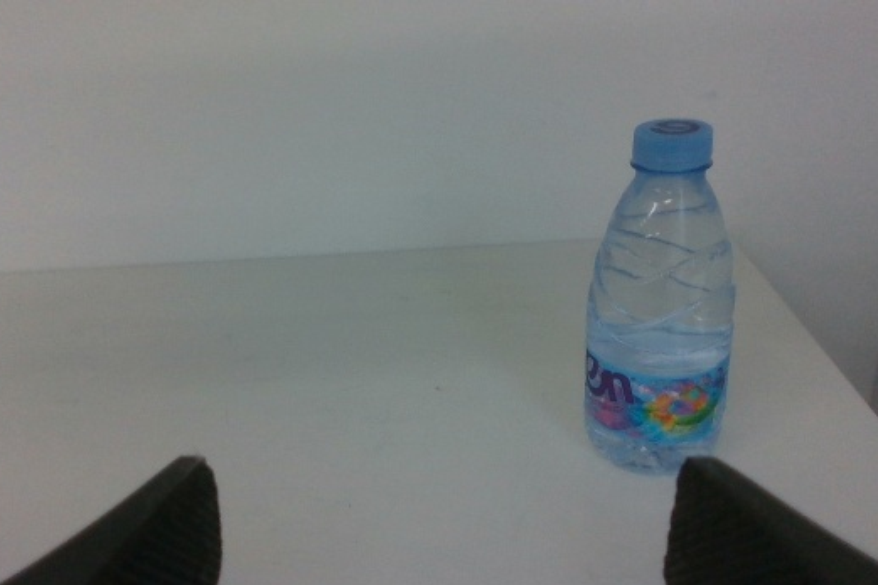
Which direction in the image, down or up, should the bottle be moved toward the blue cap @ x=673, y=140?

up

Is advancing the gripper 4 inches enough to take its fingertips past the bottle? (Y/N)

N

Relative to the gripper, is the blue cap @ x=673, y=140 on the right or the left in this photo?

right

hey, is the gripper to the right of the bottle right now? (Y/N)

N

Moving the gripper 10 inches ahead, are its fingertips carried past the blue cap @ x=673, y=140? (Y/N)

Y

